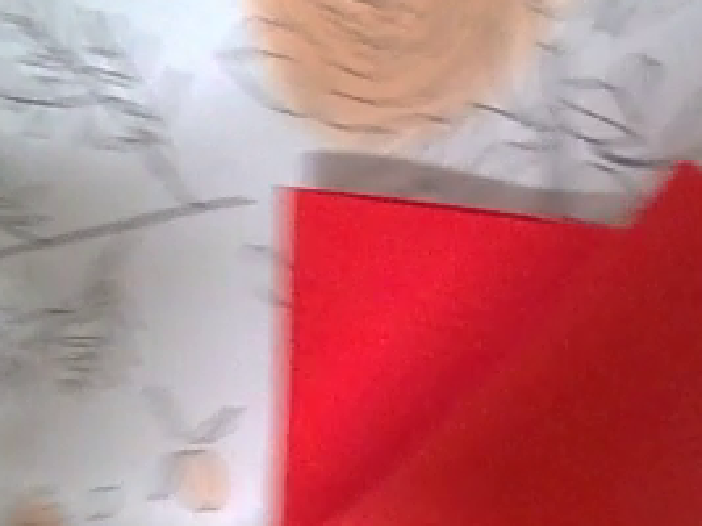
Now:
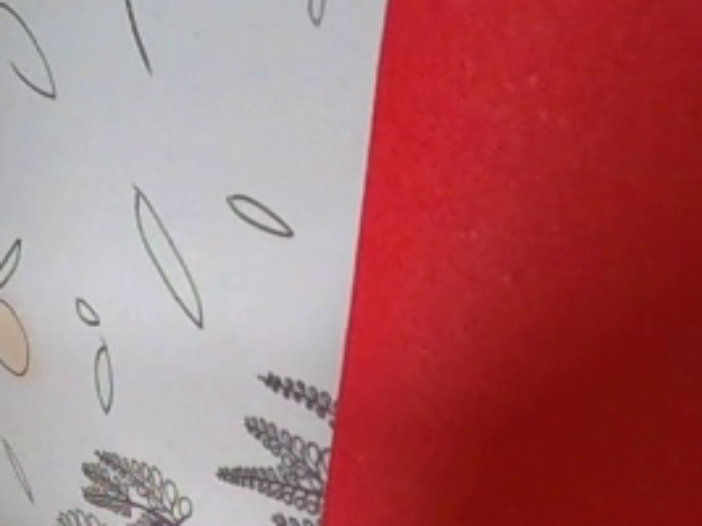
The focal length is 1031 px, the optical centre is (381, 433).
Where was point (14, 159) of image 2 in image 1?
[245, 351]
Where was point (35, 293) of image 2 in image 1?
[245, 448]
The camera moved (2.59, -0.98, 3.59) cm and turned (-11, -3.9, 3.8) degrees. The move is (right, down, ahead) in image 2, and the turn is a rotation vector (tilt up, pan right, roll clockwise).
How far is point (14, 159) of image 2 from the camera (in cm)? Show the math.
In image 1: (245, 351)
Lens distortion: small
With the camera's turn undone = (245, 351) rotated by (11, 3.9, -3.8) degrees = (301, 155)
Disparity in x = 301 - 14 = 287 px
Pixels from centre = 301 - 381 = -80 px
Depth = (focal length * move right - pixels from centre * move ahead) / disparity = (1031 * 2.59 - (-80) * 3.59) / 287 = (2670.29 - (-287.2)) / 287 = 2957.49 / 287 = 10.3 cm
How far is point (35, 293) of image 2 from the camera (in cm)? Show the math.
In image 1: (245, 448)
Lens distortion: small
With the camera's turn undone = (245, 448) rotated by (11, 3.9, -3.8) degrees = (309, 256)
Disparity in x = 309 - 35 = 274 px
Pixels from centre = 309 - 381 = -72 px
Depth = (focal length * move right - pixels from centre * move ahead) / disparity = (1031 * 2.59 - (-72) * 3.59) / 274 = (2670.29 - (-258.48)) / 274 = 2928.77 / 274 = 10.7 cm
